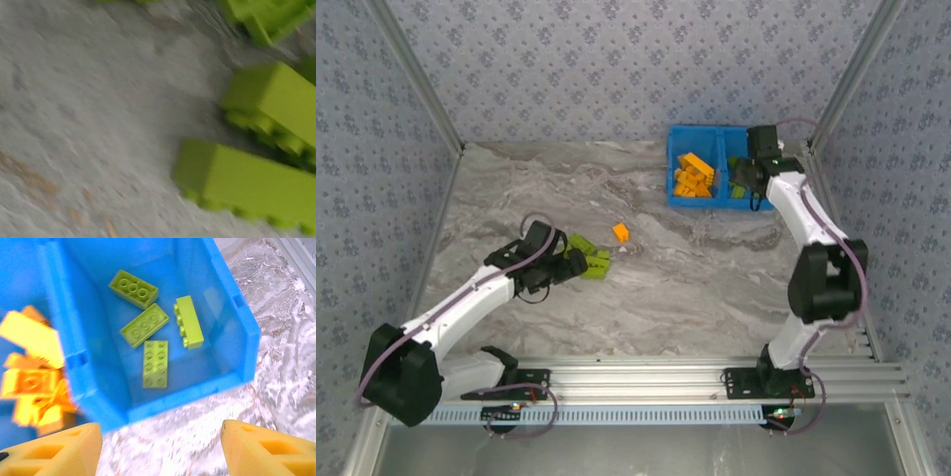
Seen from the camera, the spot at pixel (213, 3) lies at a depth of 18.0 centimetres.
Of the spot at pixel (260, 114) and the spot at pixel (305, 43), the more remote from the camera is the spot at pixel (305, 43).
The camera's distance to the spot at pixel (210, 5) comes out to 18.0 centimetres.
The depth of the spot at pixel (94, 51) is 16.5 centimetres.
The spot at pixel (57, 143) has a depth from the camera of 16.1 centimetres.
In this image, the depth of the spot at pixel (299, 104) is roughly 16.0 centimetres.
